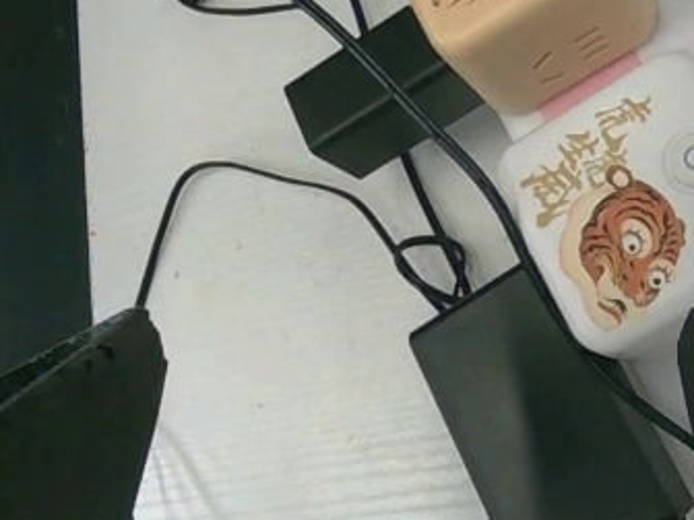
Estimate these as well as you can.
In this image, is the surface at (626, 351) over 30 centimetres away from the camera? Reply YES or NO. NO.
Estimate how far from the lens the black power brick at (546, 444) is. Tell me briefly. Looks like 21.7 centimetres.
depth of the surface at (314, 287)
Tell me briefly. It's roughly 32.8 centimetres from the lens.
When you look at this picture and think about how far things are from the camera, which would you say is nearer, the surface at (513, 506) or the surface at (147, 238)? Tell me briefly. The surface at (513, 506) is in front.
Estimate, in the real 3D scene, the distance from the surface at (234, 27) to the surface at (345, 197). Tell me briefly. Best guess: 9.3 centimetres.
